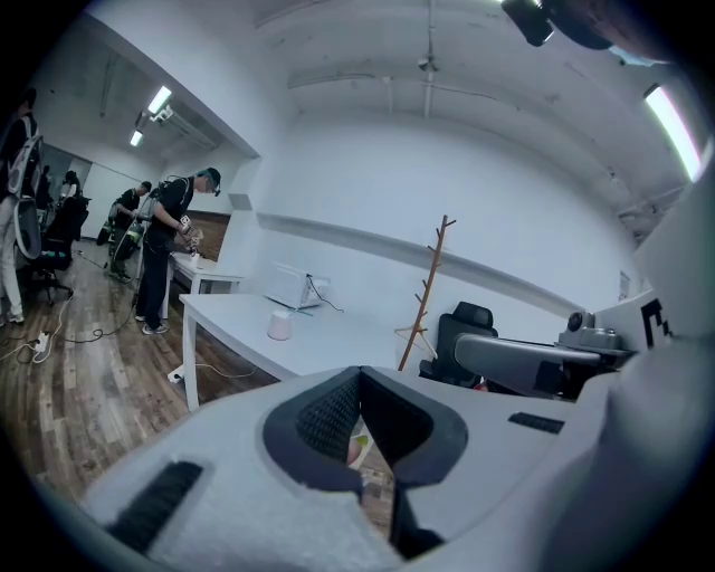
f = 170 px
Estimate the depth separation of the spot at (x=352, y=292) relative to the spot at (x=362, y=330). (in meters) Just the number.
0.48
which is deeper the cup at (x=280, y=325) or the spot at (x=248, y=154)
spot at (x=248, y=154)
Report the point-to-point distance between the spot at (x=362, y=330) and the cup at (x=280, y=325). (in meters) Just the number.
0.60
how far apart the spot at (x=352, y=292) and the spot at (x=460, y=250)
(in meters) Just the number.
1.01
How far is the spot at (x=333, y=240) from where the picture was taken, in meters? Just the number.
1.61
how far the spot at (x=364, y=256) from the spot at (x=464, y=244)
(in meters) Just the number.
0.87
